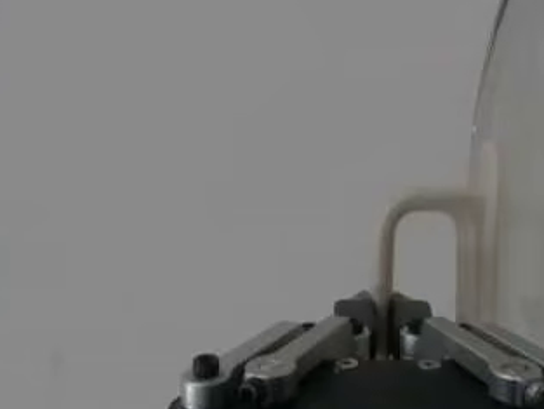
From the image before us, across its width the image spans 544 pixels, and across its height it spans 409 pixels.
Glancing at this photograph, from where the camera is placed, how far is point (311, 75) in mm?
483

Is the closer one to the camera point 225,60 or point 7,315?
point 225,60

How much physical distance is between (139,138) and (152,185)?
42 millimetres

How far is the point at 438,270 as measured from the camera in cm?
48.7

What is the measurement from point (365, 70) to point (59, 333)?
0.353 meters

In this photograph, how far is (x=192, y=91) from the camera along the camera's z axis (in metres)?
0.502

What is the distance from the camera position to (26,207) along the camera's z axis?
1.760 feet

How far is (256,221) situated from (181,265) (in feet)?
0.250

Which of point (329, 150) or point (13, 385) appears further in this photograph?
point (13, 385)

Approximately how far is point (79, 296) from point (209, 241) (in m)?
0.126

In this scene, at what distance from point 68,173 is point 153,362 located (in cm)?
18.2

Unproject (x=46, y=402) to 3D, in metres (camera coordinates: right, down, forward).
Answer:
(-0.197, 0.174, 0.545)

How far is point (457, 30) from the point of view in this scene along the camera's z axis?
46.3 centimetres

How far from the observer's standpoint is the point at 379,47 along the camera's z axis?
1.553 feet

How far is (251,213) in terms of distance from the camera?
502 mm

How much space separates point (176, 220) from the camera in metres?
0.514

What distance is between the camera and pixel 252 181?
0.498m

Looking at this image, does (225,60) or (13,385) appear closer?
(225,60)

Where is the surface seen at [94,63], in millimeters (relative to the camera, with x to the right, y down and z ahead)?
(-154, -124, 517)

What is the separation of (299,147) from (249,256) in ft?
0.343

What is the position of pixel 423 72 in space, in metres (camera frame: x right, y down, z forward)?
(0.128, -0.112, 0.469)
